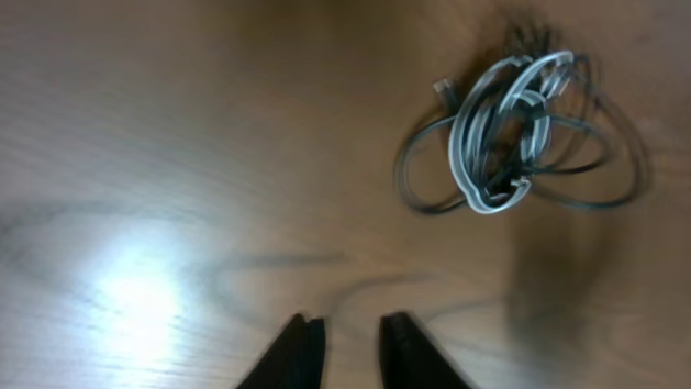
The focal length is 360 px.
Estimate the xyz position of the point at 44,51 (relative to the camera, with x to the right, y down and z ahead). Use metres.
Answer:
(-0.146, -0.070, 0.173)

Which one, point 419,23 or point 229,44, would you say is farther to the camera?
point 419,23

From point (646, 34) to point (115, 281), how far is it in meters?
0.47

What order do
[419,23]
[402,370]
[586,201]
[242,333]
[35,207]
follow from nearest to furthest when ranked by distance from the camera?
1. [402,370]
2. [35,207]
3. [419,23]
4. [242,333]
5. [586,201]

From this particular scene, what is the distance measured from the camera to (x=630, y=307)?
0.46 metres

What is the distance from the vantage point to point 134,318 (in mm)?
227

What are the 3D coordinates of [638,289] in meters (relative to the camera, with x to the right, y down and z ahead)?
(0.376, 0.122, 0.450)

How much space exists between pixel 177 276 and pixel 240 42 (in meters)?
0.15

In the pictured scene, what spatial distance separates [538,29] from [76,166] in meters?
0.33

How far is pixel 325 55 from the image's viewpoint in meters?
0.22

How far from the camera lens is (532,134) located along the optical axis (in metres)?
0.30

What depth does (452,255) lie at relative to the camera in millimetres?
313

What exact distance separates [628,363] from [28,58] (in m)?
0.72

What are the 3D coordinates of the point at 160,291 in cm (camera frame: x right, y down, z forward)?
(-11.9, 6.3, 22.8)

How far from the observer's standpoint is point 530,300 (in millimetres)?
374

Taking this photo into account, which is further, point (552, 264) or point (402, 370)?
point (552, 264)

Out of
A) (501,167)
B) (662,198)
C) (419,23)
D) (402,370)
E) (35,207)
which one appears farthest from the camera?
(662,198)

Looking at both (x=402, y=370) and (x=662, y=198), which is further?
(x=662, y=198)

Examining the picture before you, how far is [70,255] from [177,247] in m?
0.06

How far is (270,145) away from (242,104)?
0.098 feet

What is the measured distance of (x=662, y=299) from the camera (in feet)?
1.58

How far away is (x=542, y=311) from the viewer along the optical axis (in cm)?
38.7

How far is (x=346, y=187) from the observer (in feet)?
0.84
